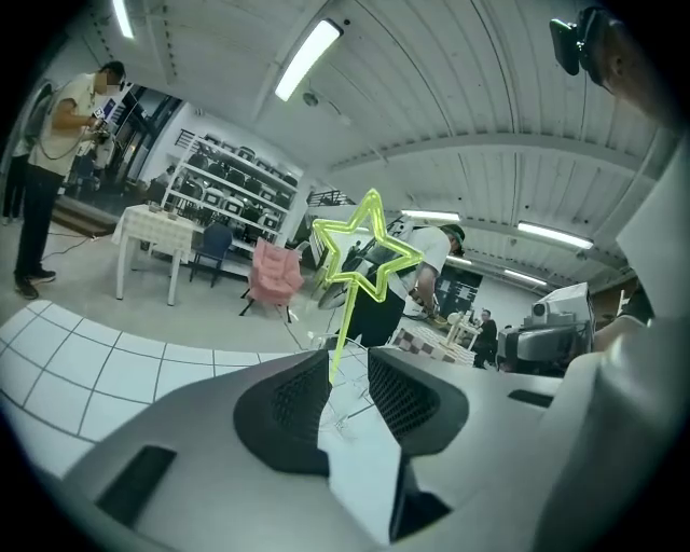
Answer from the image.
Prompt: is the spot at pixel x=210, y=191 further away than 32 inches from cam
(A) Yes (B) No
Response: A

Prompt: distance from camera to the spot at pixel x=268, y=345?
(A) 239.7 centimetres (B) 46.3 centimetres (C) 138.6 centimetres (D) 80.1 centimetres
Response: C

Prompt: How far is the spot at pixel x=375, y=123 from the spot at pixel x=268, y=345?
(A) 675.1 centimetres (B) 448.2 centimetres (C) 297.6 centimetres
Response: C

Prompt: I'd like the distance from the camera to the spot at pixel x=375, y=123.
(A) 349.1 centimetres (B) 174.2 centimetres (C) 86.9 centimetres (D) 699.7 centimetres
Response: B

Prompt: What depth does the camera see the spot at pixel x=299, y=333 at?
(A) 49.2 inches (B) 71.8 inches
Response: B

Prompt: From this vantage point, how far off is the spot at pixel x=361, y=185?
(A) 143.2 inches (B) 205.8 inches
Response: A

